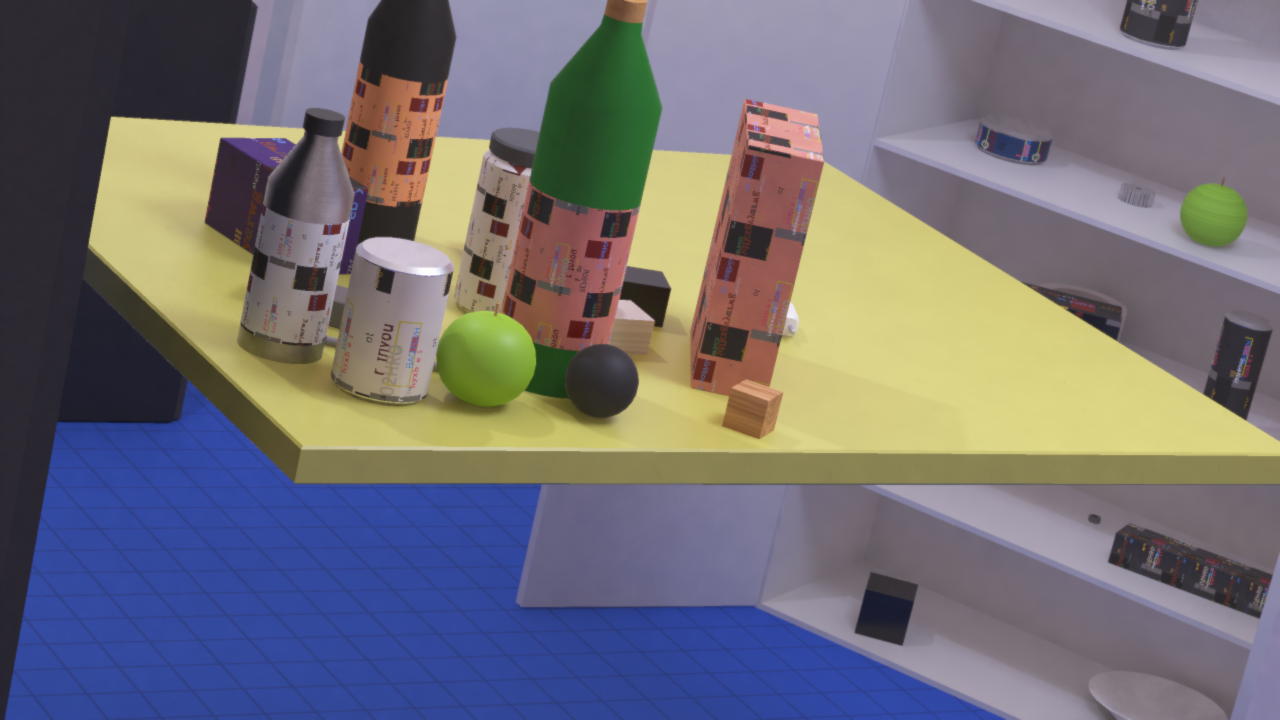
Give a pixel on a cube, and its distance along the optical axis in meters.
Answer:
[752,409], 2.719 meters

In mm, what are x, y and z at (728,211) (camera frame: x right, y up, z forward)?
(71, 118, 2797)

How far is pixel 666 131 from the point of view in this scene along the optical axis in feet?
12.568

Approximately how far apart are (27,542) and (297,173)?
37.9 centimetres

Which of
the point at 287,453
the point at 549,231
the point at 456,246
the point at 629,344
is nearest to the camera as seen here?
the point at 287,453

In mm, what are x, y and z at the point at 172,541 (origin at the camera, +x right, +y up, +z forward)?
(-526, -204, 3947)

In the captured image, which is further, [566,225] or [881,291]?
[881,291]

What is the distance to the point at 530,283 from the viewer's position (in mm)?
2690

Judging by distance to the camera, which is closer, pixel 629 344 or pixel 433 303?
pixel 433 303

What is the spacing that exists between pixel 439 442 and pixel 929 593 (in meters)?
1.819

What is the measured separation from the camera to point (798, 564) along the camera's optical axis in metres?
4.192

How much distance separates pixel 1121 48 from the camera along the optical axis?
12.421ft

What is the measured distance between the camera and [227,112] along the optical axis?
4171mm

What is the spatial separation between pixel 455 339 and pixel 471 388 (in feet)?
0.127

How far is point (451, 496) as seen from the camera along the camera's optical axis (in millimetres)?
4272

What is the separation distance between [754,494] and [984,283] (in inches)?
33.10

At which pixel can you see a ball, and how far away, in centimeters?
(601, 380), 265.4 centimeters

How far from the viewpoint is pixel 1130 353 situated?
10.417 ft

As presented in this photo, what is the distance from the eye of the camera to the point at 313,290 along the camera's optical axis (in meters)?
2.636
